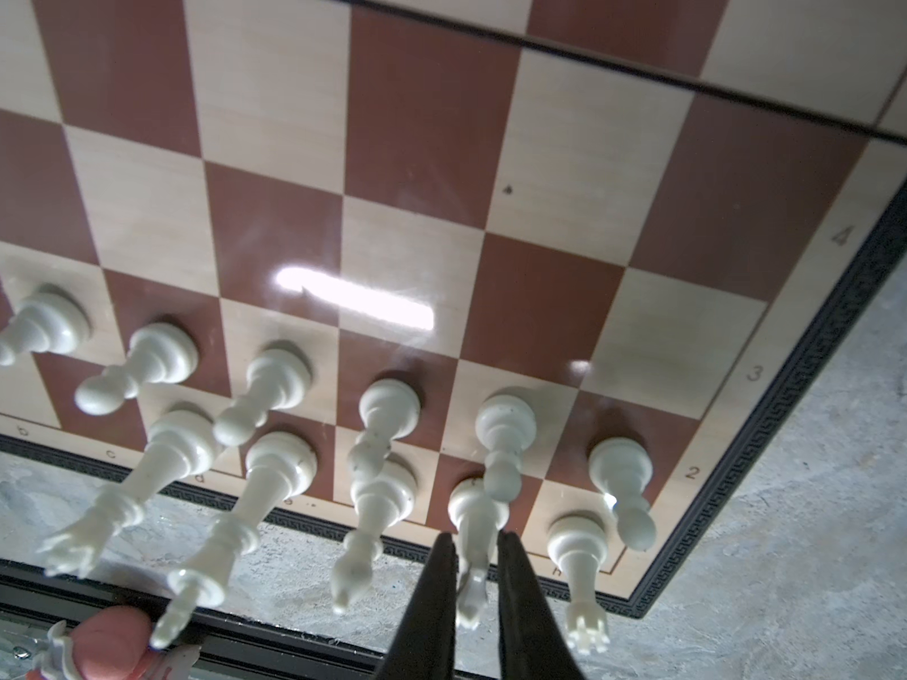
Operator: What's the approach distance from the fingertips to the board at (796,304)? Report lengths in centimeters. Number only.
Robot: 1.3
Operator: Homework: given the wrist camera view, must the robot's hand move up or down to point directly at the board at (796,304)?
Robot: up
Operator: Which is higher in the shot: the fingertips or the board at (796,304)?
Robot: the board at (796,304)
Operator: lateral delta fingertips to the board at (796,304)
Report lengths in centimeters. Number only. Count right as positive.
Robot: +6.9
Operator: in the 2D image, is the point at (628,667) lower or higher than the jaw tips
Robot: lower
